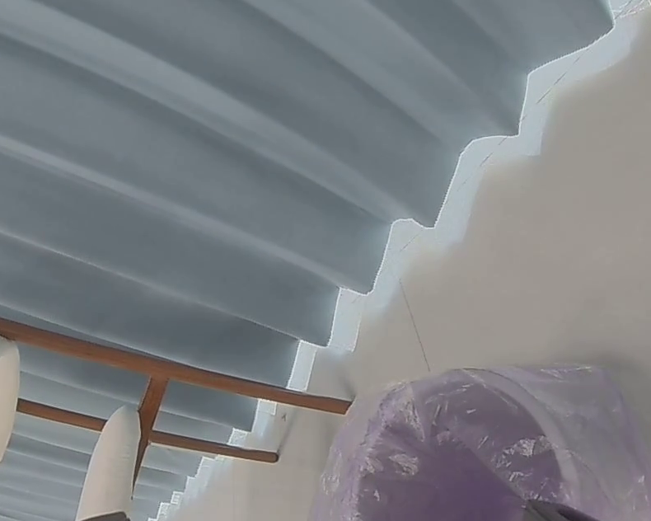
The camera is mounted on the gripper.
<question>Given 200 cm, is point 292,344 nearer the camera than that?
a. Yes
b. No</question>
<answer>a</answer>
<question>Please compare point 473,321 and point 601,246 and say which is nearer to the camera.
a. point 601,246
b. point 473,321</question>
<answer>a</answer>
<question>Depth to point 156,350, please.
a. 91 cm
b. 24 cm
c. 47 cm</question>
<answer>a</answer>
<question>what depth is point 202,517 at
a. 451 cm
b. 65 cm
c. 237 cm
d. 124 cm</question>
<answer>d</answer>
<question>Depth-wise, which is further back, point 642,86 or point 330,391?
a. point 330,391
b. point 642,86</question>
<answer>a</answer>
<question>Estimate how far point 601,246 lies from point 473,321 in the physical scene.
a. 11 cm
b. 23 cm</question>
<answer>b</answer>
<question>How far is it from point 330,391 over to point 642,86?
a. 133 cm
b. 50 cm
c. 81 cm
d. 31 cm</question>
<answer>c</answer>
